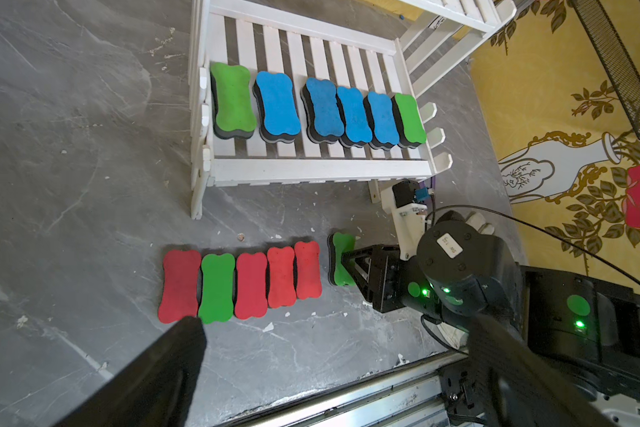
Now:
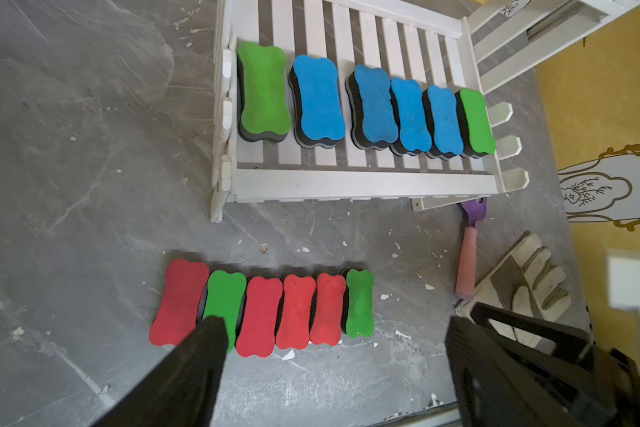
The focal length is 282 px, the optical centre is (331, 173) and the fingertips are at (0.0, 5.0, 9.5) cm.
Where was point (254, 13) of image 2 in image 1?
[223, 40]
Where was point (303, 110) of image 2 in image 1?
[265, 113]
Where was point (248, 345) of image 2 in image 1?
[245, 309]
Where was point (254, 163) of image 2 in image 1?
[228, 155]
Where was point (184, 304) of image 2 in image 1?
[182, 286]
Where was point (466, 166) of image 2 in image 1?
[404, 155]
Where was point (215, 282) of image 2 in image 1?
[208, 263]
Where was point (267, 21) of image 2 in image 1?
[233, 46]
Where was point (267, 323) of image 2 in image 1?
[258, 289]
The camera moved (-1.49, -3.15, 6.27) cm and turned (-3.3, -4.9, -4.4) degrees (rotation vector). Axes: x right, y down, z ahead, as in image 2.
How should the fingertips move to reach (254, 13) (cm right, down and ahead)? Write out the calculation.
Match in image 1: (223, 40)
Lens distortion: small
Corrected for the turn = (223, 40) rotated by (3.3, 4.9, 4.4) degrees = (258, 16)
Parallax in x = 258 - 254 = 4 px, too small to triangulate
Estimated depth ≈ 25.0 cm
Right of the camera ≈ -6.8 cm
Down from the camera ≈ -13.3 cm
From the fingertips = (right, down, depth) - fingertips = (-6.8, -13.3, 25.0) - (0.0, 5.0, 9.5) = (-6.8, -18.3, 15.5) cm
Is that point where the fingertips would close? no
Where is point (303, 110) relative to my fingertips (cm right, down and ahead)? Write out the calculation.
Match in image 1: (265, 113)
Lens distortion: small
Corrected for the turn = (265, 113) rotated by (3.3, 4.9, 4.4) degrees = (295, 93)
Parallax in y = 93 - 110 = -17 px
Pixels from centre = 93 - 173 = -80 px
Depth = (focal length × move down - pixels from centre × move ahead) / parallax = (282 × (-3.15) - (-80) × 6.27) / (-17) = (-888.3 - (-501.6)) / (-17) = -386.7 / (-17) = 22.7 cm
Right of the camera ≈ -2.3 cm
Down from the camera ≈ -4.7 cm
From the fingertips = (right, down, depth) - fingertips = (-2.3, -4.7, 22.7) - (0.0, 5.0, 9.5) = (-2.3, -9.7, 13.2) cm
Is that point where the fingertips would close? no
